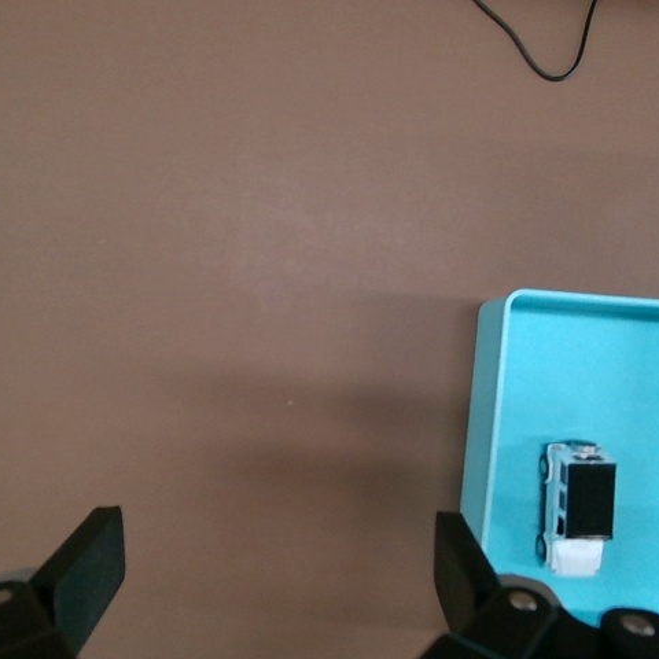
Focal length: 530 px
Question: Straight-line distance, gripper fingertips to the bin at column 489, row 413?
Answer: 309 mm

